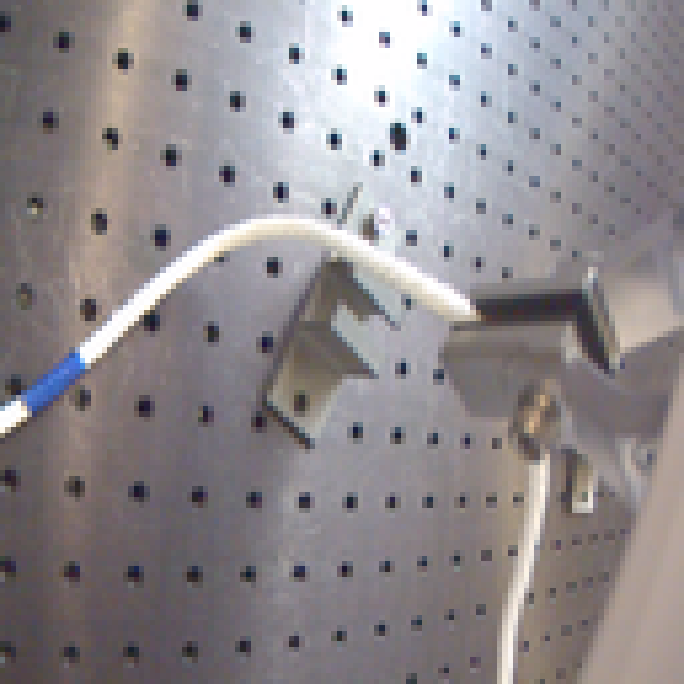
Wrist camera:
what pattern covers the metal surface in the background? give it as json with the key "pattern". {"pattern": "rows of small round holes"}
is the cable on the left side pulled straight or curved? curved in an arch
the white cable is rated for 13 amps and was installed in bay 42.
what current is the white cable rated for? 13 amps
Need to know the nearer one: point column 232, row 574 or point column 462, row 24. point column 232, row 574
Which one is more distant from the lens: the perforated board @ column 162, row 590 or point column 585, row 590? point column 585, row 590
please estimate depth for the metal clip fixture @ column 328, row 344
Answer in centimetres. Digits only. 23.2
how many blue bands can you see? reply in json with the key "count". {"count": 1}
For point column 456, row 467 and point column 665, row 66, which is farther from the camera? point column 665, row 66
